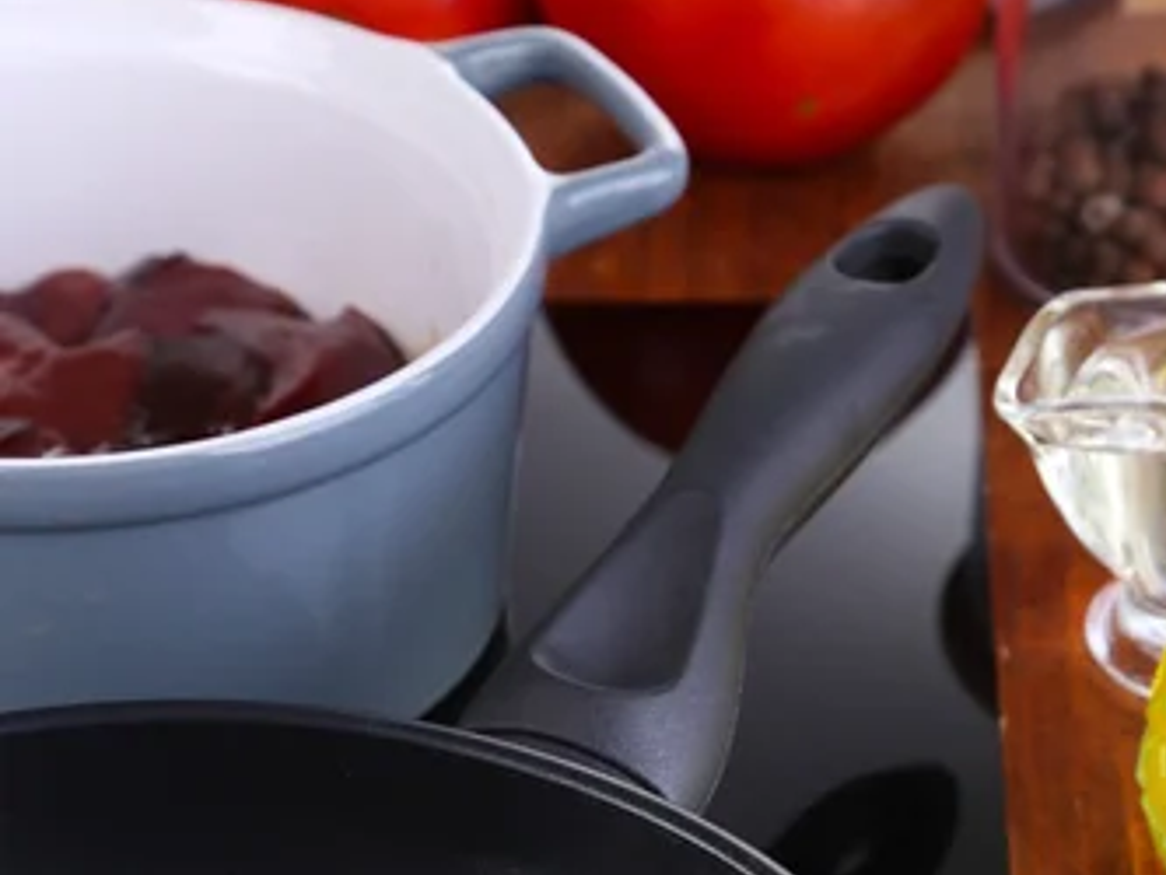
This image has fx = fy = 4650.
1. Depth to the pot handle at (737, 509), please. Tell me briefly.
That's 87.8 cm.
